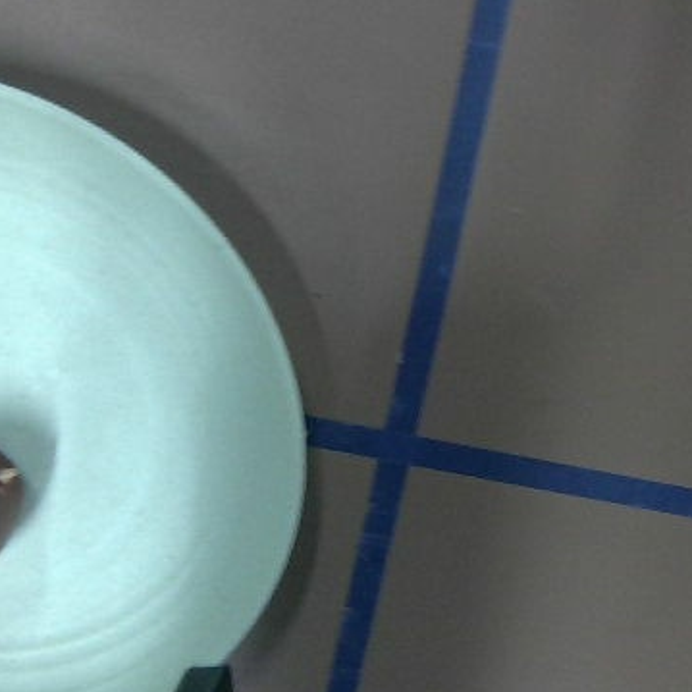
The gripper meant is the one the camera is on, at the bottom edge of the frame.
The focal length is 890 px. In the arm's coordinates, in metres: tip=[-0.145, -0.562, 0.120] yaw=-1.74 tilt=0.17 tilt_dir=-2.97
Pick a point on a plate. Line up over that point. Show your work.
Plate: at (22, 288)
Going straight down, the gripper lands at: (448, 445)
Error right in the image ≈ -0.122 m
Error up in the image ≈ 0.054 m
Image right, in the arm's axes = (cos(yaw), sin(yaw)) = (cos(-1.74), sin(-1.74)) = (-0.168, -0.986)
Image up, in the arm's axes = (-sin(yaw), cos(yaw)) = (0.986, -0.168)
Move = error right · image right + error up · image up = -0.122 · (-0.168, -0.986) + 0.054 · (0.986, -0.168) = (0.074, 0.111) m
Goal = tip + move = (-0.145, -0.562) + (0.074, 0.111) = (-0.071, -0.451) m
Length of the move = √(0.074² + 0.111²) = 0.133 m
Lined up before the move (within 0.02 m)? 0.133 ≥ 0.02, so no
